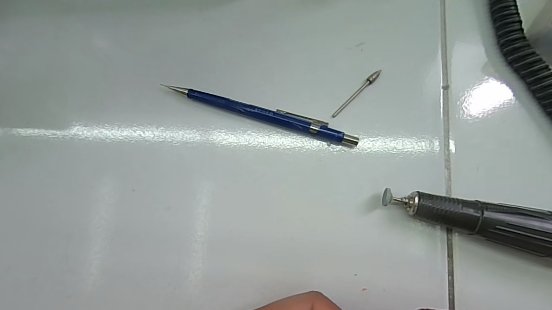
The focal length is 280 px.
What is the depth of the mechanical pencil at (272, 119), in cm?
19.4
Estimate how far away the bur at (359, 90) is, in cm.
19.3
